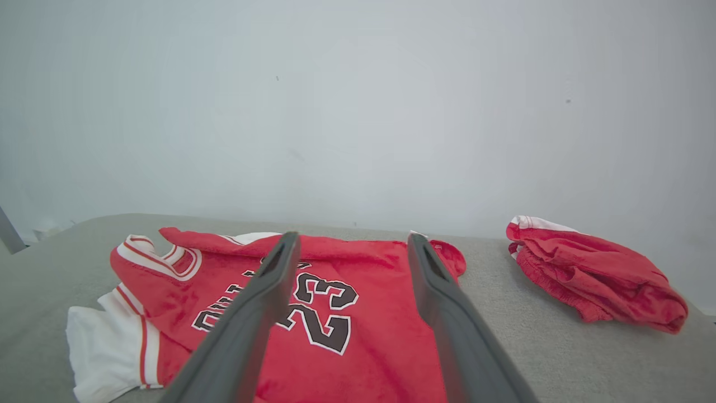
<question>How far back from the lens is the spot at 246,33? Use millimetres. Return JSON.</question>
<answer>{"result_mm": 553}</answer>
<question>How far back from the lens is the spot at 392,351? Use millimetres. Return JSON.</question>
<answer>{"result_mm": 254}</answer>
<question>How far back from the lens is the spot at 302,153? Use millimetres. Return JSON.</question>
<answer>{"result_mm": 641}</answer>
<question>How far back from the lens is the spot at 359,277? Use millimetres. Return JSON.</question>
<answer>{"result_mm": 345}</answer>
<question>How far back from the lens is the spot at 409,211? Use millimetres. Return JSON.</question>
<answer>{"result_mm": 653}</answer>
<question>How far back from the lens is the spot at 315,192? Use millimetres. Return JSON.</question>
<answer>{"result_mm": 677}</answer>
